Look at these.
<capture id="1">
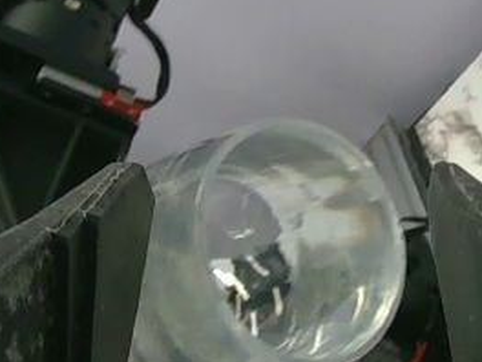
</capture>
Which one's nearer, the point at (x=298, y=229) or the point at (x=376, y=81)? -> the point at (x=298, y=229)
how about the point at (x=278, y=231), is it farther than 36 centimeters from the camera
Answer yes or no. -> no
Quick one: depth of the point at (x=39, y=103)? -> about 32.3 centimeters
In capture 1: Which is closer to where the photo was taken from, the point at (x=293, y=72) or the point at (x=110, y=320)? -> the point at (x=110, y=320)
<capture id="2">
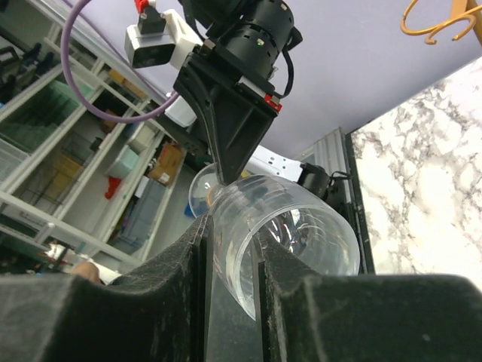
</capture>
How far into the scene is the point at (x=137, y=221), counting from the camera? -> about 221.9 centimeters
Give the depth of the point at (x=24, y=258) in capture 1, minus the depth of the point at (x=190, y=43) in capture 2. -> -17.9 centimeters
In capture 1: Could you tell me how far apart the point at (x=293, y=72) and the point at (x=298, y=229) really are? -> about 69.7 centimeters
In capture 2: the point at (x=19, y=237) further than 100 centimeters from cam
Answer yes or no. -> yes
